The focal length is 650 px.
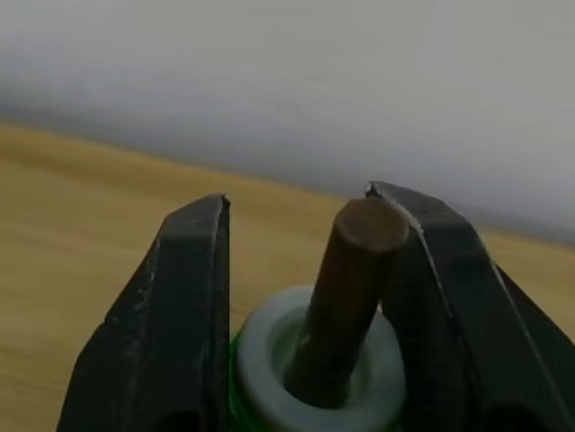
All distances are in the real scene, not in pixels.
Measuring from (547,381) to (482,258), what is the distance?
17mm

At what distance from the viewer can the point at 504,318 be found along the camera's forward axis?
0.232 ft

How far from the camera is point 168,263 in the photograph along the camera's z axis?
0.071m

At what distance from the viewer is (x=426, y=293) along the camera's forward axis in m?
0.075

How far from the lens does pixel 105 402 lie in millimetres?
63

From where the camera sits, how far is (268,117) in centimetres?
32.6

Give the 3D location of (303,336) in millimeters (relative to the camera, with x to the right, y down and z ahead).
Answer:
(2, 14, 79)

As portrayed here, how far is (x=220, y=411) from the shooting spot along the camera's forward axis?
65 mm

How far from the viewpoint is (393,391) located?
0.080 metres

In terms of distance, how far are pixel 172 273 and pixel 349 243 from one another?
19 mm

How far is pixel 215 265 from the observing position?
7.1 cm

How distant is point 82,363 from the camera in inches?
2.73

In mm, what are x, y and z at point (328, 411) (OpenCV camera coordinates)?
(5, 22, 78)

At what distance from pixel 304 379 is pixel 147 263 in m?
0.023

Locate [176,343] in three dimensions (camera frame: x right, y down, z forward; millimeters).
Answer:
(-11, 12, 64)

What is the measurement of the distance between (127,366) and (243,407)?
0.021 m
